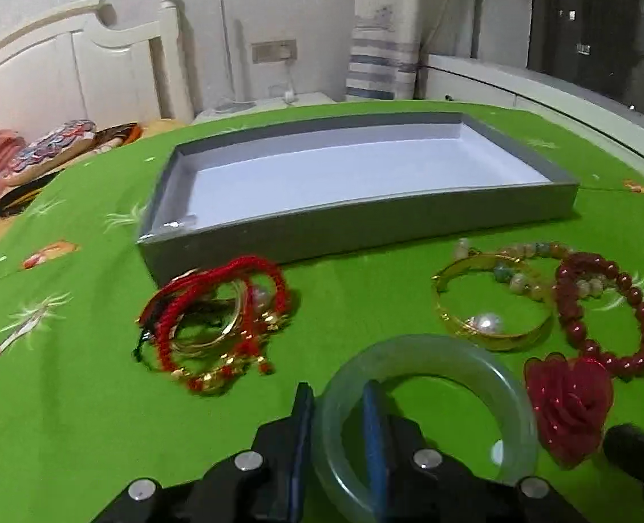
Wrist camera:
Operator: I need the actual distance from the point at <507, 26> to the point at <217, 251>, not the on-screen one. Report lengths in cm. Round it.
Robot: about 120 cm
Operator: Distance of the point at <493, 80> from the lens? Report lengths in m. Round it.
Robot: about 0.62 m
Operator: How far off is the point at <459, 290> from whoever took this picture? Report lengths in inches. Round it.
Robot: about 7 in
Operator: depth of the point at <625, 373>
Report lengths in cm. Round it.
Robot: about 11 cm
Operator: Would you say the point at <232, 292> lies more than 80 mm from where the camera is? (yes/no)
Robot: yes
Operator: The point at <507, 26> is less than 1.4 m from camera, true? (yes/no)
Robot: yes
